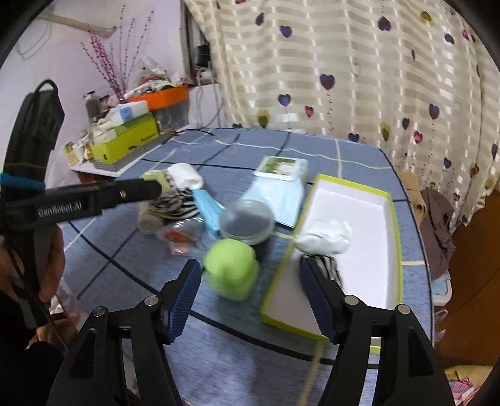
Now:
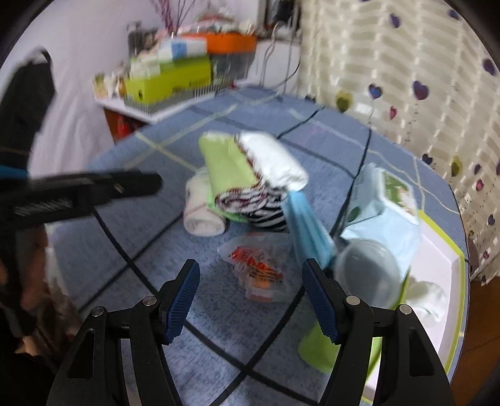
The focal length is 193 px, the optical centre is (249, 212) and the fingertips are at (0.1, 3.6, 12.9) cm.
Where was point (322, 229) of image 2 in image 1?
[218, 207]
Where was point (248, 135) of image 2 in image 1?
[173, 165]
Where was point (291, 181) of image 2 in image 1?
[190, 183]
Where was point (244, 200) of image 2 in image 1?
[166, 201]
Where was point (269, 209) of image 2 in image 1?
[187, 206]
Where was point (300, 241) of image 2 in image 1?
[205, 219]
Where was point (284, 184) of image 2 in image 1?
[187, 186]
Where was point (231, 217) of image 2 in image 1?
[164, 215]
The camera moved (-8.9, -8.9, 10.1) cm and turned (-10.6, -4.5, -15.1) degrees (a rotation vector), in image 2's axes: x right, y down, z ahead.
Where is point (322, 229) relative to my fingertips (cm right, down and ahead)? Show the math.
Match in image 1: (218, 207)
Lens distortion: small
Without the rotation = (218, 207) rotated by (10.6, 4.5, 15.1) degrees = (240, 165)
Shift in x = 240 - 322 = -82 px
Pixels from centre = 240 - 249 = -9 px
Depth = (focal length * move right - pixels from centre * move ahead) / shift = (193 * (-8.9) - (-9) * 10.1) / (-82) = (-1717.7 - (-90.9)) / (-82) = -1626.8 / (-82) = 19.8 cm
Right of the camera: about 8.0 cm
Down from the camera: about 1.9 cm
From the fingertips = (right, down, depth) - fingertips = (8.0, 1.9, 19.8) - (0.1, 3.6, 12.9) = (7.9, -1.7, 6.9) cm
If I closed now, would that point be between the fingertips? no
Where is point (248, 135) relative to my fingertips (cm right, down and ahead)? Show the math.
Match in image 1: (173, 165)
Lens distortion: too large to triangulate
Depth: about 23.6 cm
Right of the camera: about -0.2 cm
Down from the camera: about -10.0 cm
From the fingertips = (right, down, depth) - fingertips = (-0.2, -10.0, 23.6) - (0.1, 3.6, 12.9) = (-0.3, -13.6, 10.7) cm
If I closed now, would that point be between the fingertips? no
